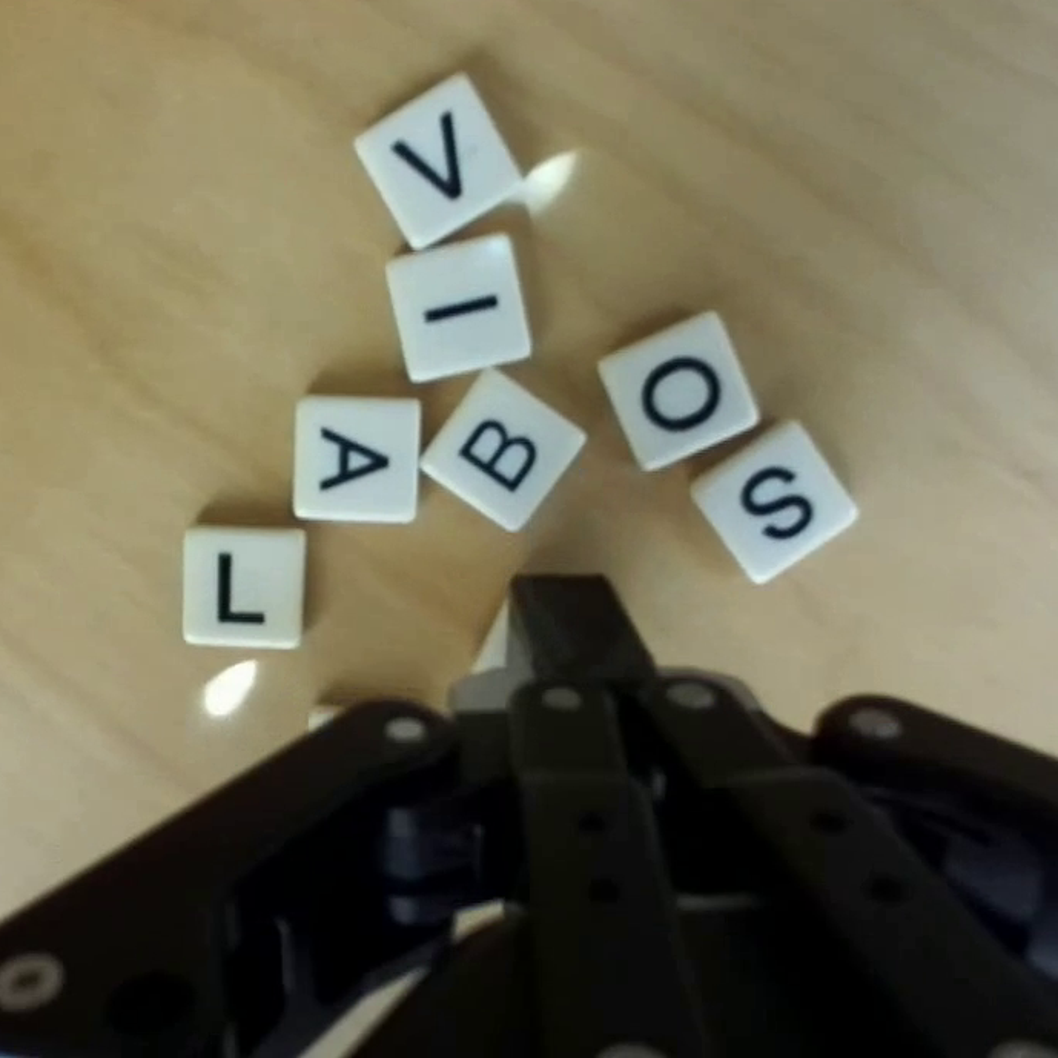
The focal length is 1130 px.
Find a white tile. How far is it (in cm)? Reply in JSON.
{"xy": [674, 380], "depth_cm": 16.6}
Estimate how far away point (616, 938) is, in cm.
8.2
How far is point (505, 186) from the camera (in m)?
0.162
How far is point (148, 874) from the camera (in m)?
0.098
